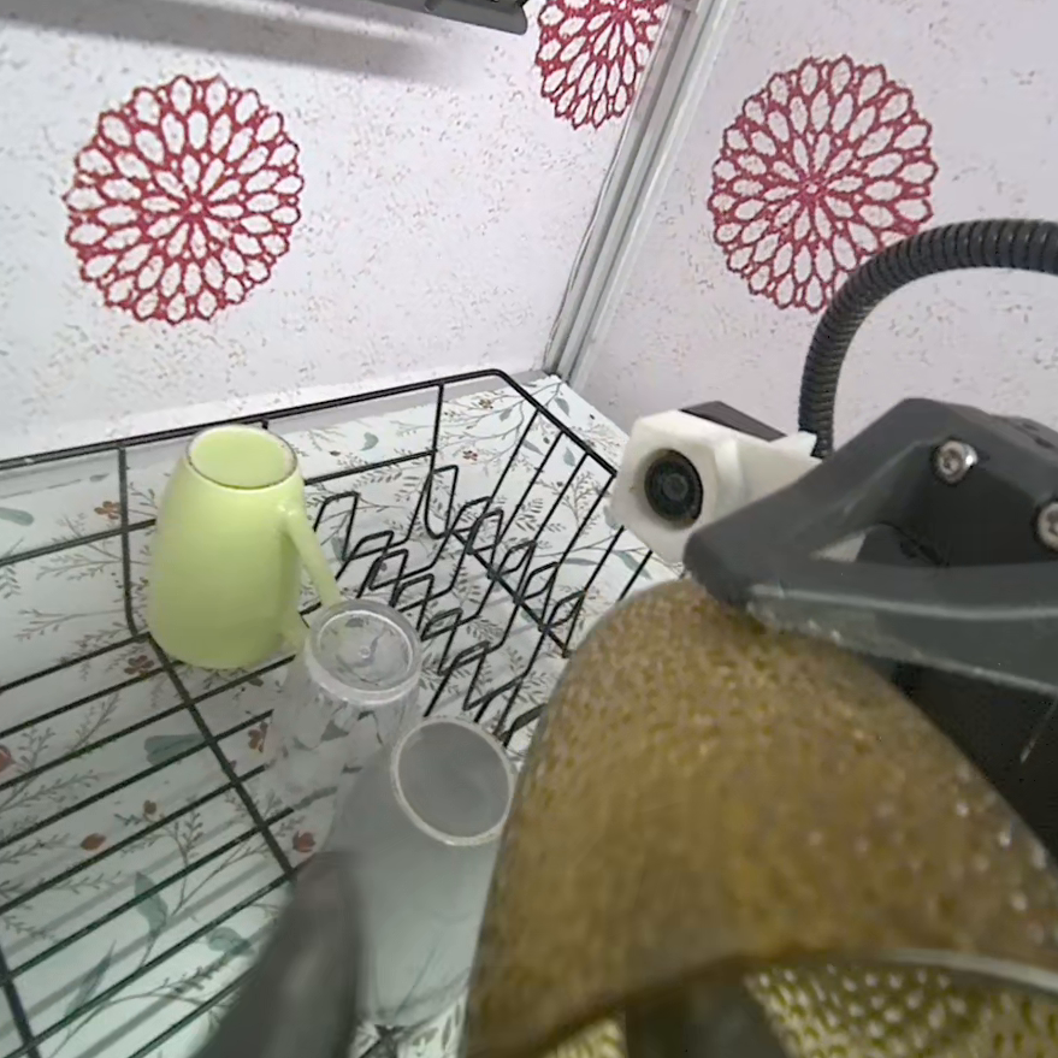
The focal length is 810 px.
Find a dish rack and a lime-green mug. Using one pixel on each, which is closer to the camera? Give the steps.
Dish rack: at (41, 850), depth ≈ 35.8 cm
Lime-green mug: at (234, 544), depth ≈ 39.9 cm
Depths: 35.8 < 39.9
Closer to the camera: dish rack
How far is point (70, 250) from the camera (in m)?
0.501
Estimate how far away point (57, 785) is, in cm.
38.3
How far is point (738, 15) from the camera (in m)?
0.742
